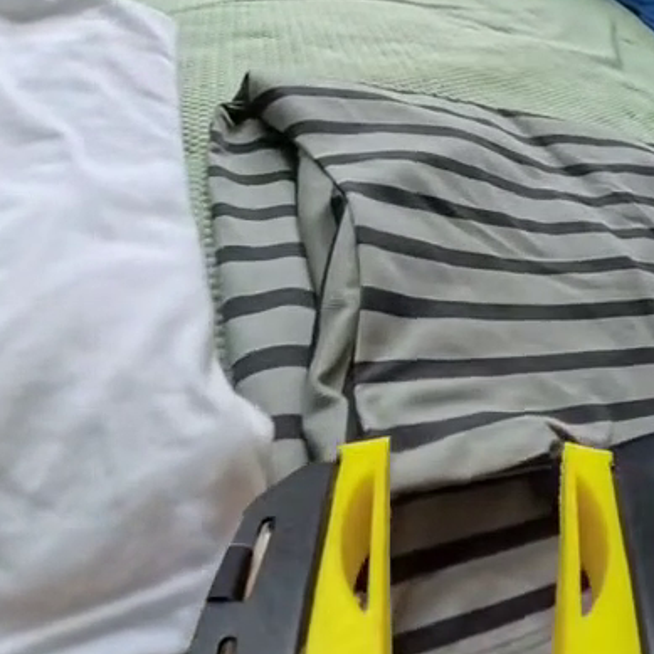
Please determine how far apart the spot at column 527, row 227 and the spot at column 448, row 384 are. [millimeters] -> 156 millimeters
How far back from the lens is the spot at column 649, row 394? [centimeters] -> 26.4 centimeters
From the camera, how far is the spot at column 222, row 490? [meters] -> 0.171 meters
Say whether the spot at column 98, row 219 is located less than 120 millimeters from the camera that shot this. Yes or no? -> no
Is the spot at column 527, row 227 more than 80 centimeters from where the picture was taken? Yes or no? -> no
